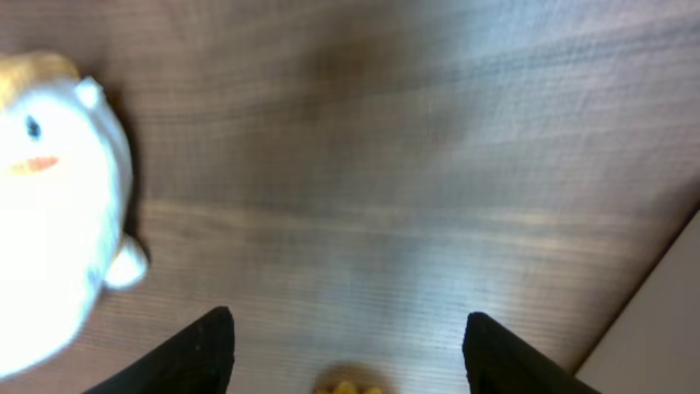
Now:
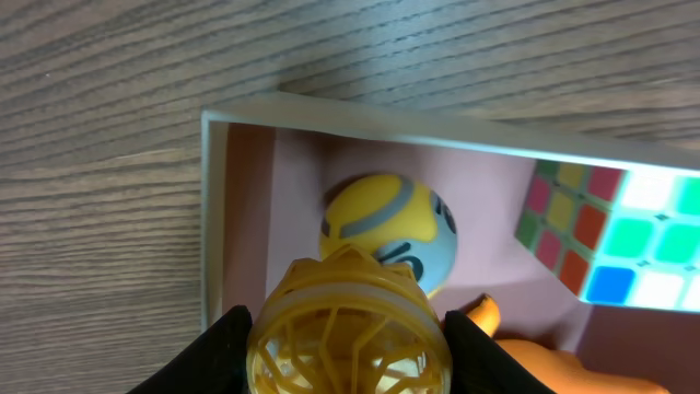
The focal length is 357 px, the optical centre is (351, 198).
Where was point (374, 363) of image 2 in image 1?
out of view
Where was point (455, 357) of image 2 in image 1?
on the gripper
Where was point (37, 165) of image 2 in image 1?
[369, 202]
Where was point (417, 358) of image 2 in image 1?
moved
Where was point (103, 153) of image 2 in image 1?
[453, 202]
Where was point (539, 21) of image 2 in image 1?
out of view
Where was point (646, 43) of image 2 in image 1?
out of view
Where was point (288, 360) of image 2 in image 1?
out of view
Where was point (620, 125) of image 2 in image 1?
out of view
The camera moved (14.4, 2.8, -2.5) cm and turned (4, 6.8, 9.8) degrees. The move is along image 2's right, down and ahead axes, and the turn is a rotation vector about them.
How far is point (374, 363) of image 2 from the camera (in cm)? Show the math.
Same point in image 1: out of view, so can't triangulate
Estimated depth ≈ 7.8 cm
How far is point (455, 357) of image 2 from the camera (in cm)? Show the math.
Same point in image 1: it moves with the camera, so can't triangulate
Estimated depth ≈ 8.2 cm
